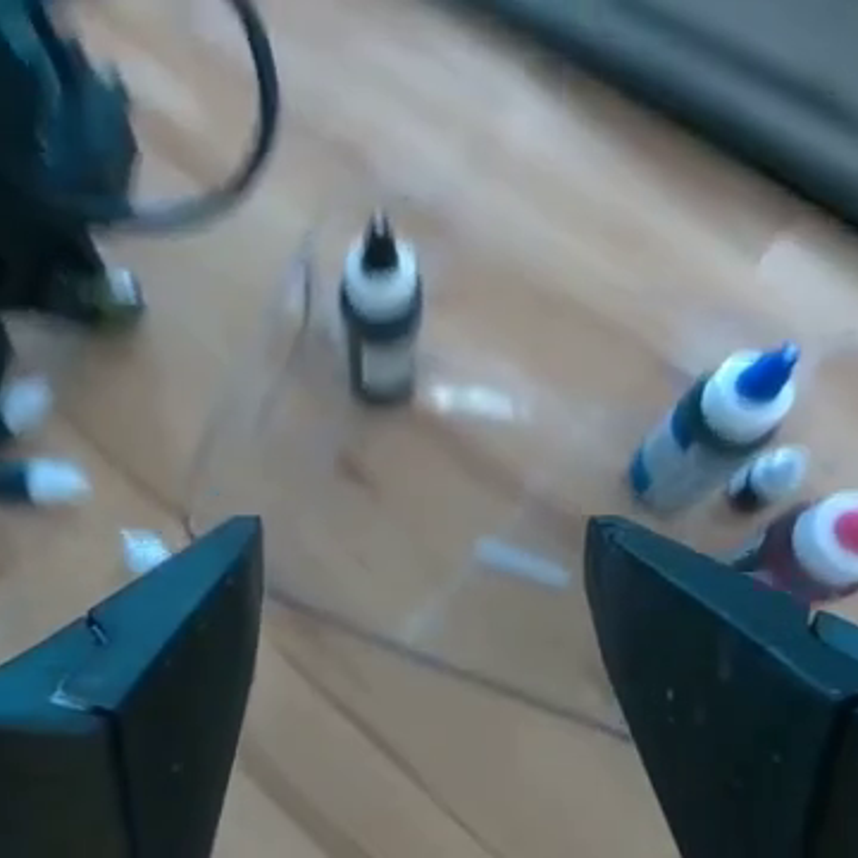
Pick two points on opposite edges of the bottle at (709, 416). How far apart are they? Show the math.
Real span ≈ 3.3 cm
Edge pixels: (686, 393), (750, 457)
Span in pixels = √((750 - 686)² + (457 - 393)²) = 91 px
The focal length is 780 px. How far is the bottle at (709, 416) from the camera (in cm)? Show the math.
Depth = focal length · real span / span in pixels = 780 · 3.3 / 91 = 28.3 cm
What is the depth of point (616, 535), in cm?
9.7
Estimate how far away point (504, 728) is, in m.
0.32
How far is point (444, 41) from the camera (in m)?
0.48
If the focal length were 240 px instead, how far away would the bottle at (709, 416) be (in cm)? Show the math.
Depth = focal length · real span / span in pixels = 240 · 3.3 / 91 = 8.7 cm
